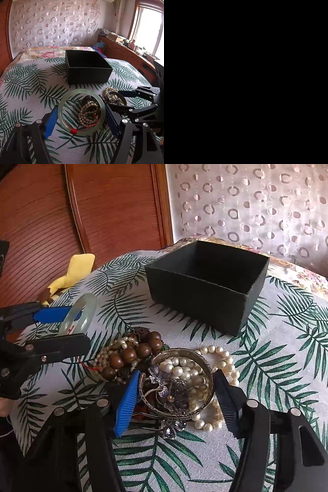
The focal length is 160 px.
- Give me the depth of the purple flower brooch seen at (x=170, y=396). (in centimeters)
- I'd estimate 10.9 cm.
- Which is more close to camera, pixel (x=236, y=430) or pixel (x=61, y=298)?
- It's pixel (x=236, y=430).
- How far off is pixel (x=227, y=388) from whoever took this picture, in centimeters?
- Close to 8.5 cm.
- Estimate the camera's range to pixel (x=96, y=226). (in centimeters)
- Roughly 70.8 cm from the viewpoint.
- camera to pixel (x=100, y=411) distance pls
(in centimeters)
- 6.9 cm.
- How far apart are the purple flower brooch seen at (x=170, y=396) and pixel (x=61, y=298) in real space, point to point, in centimeters?
- 33.3 cm or so.
